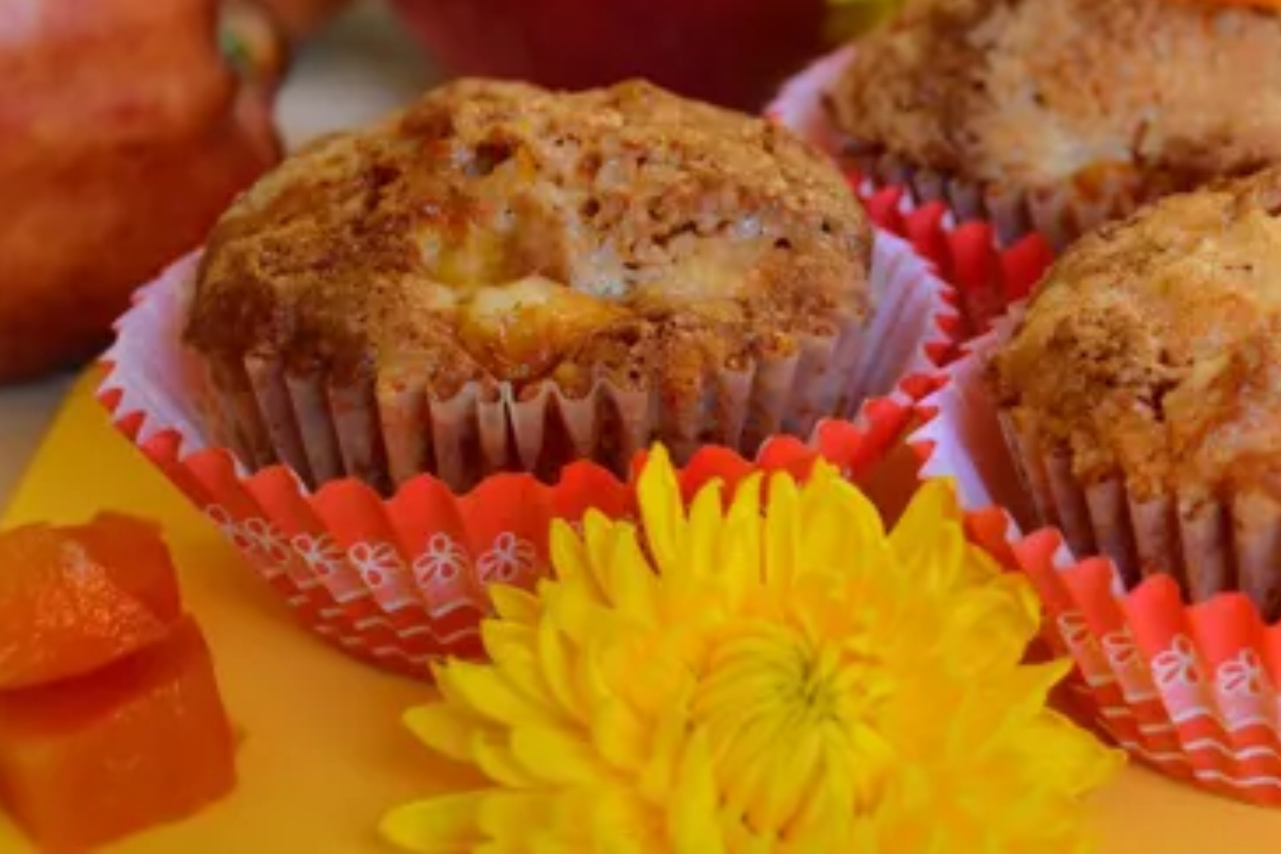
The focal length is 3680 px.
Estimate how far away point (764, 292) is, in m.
0.347
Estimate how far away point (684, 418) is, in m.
0.337
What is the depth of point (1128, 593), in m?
0.324
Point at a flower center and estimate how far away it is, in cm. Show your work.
Position in the image: (792, 726)
Endpoints: (747, 624), (834, 813)
Apparent size = sqrt((834 - 747)^2 + (813 - 624)^2) = 208 px
Real size: about 1.7 cm
Depth = focal length * real size / apparent size = 3680 * 1.7 / 208 = 30.1 cm
